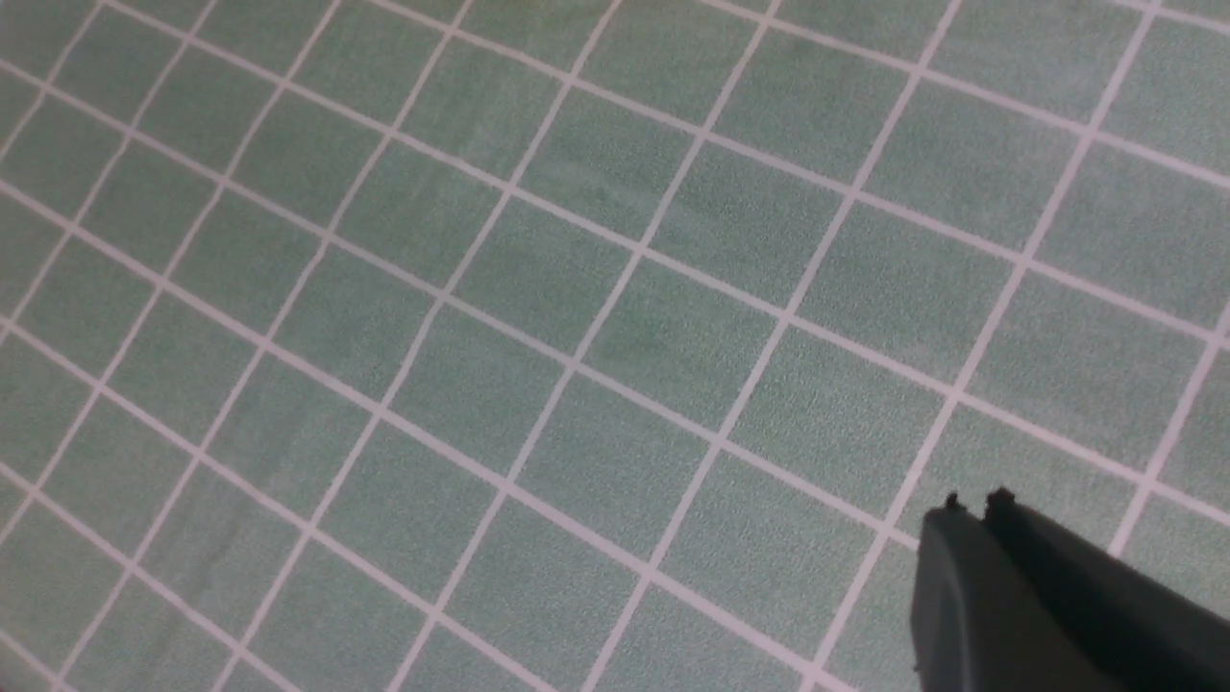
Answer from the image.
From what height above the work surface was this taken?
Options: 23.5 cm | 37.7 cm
23.5 cm
